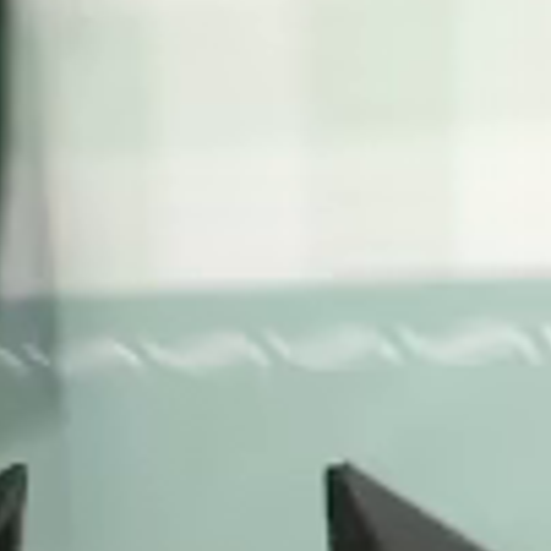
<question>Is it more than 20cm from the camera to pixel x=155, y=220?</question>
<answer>yes</answer>
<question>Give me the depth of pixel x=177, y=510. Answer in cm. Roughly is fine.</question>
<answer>37cm</answer>
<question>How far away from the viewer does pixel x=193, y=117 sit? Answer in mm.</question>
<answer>339mm</answer>
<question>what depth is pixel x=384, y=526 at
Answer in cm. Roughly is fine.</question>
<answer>17cm</answer>
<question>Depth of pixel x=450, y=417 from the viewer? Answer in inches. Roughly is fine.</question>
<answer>14in</answer>
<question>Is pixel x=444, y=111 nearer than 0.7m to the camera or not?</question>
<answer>yes</answer>
